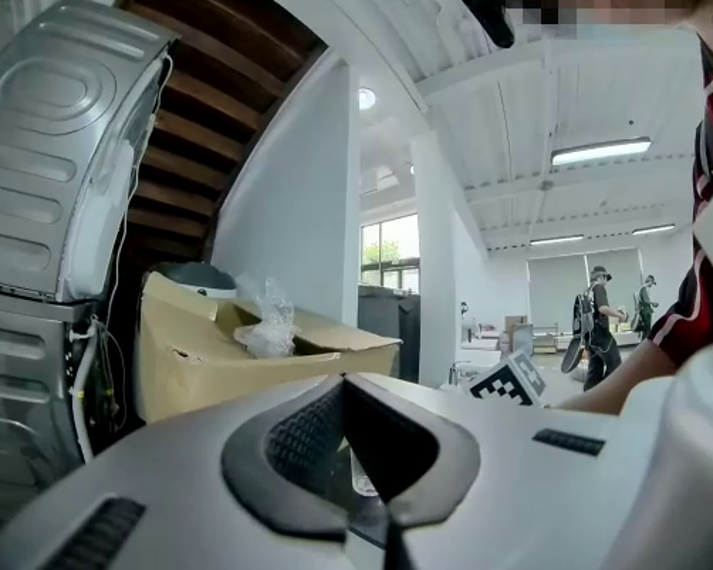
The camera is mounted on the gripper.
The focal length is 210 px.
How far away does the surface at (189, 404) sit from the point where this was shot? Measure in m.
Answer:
0.225 m
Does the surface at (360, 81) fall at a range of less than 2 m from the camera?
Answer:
yep
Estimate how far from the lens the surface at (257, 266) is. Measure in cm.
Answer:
127.2 cm
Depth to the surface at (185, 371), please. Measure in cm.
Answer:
22.4 cm
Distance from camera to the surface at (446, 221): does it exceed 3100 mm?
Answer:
nope
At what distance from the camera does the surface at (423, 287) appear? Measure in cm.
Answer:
153.8 cm
